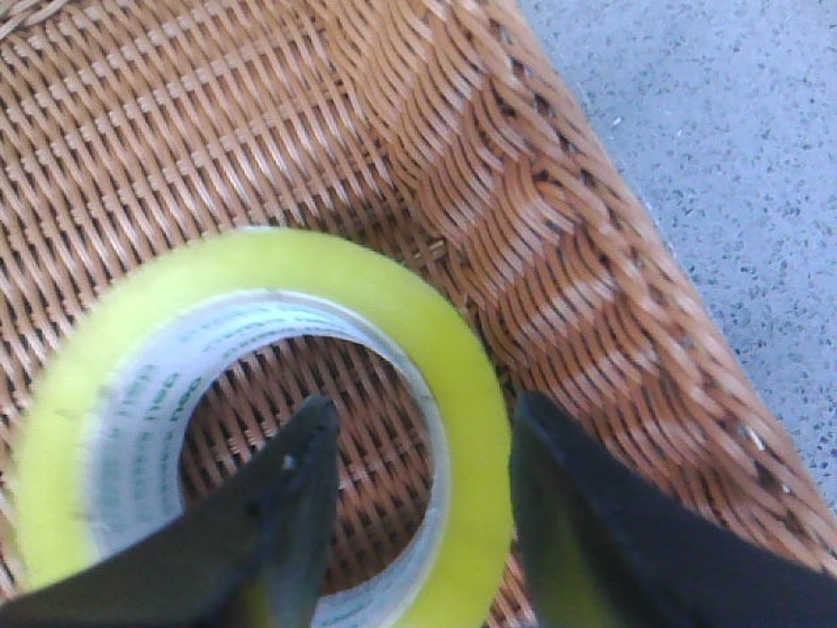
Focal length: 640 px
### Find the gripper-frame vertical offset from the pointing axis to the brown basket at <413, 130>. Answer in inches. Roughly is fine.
2 inches up

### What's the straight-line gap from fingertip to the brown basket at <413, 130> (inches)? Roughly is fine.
5 inches

